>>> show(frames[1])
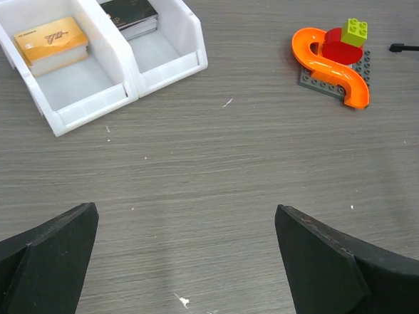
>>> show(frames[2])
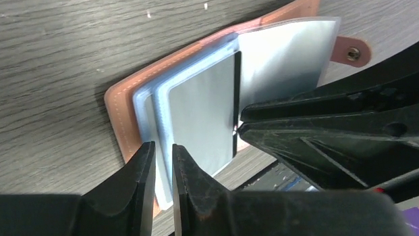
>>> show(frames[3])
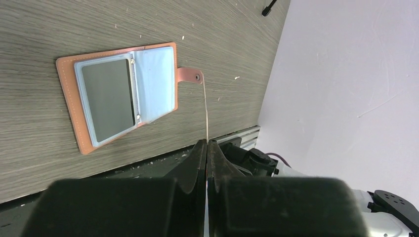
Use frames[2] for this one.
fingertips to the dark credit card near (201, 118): 3.2 centimetres
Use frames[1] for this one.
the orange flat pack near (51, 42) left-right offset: 19.0 centimetres to the left
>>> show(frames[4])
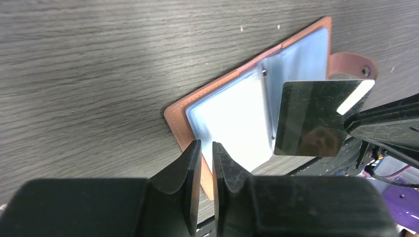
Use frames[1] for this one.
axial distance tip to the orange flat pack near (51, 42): 33.0 centimetres
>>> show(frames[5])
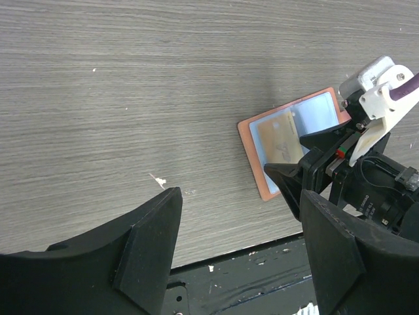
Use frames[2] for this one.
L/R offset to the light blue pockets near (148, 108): 0.6 centimetres to the left
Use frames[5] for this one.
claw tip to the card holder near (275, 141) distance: 21.9 centimetres
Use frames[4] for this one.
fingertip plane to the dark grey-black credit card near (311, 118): 2.1 centimetres
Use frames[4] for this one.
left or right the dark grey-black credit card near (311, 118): right
